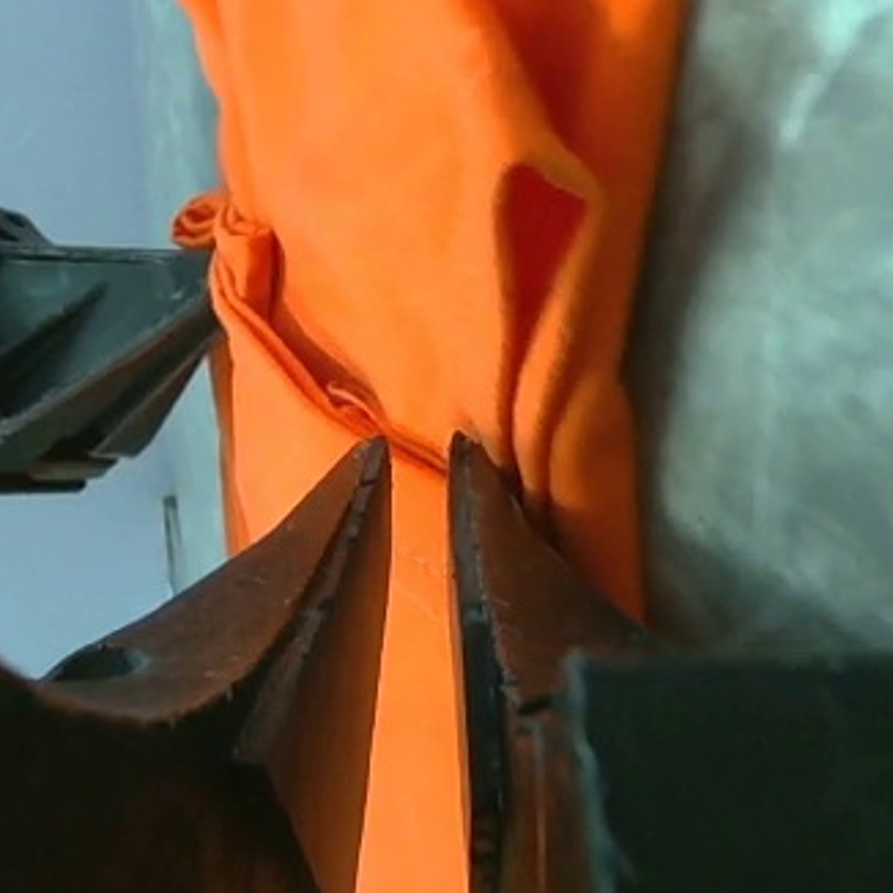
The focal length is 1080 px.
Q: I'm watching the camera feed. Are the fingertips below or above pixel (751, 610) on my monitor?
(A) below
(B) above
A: B
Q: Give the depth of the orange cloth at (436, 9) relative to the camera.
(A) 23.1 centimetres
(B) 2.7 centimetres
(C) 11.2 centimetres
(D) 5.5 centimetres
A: C
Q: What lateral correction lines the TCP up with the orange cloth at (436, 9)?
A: right by 0.3 centimetres
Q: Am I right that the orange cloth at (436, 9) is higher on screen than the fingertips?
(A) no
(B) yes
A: B
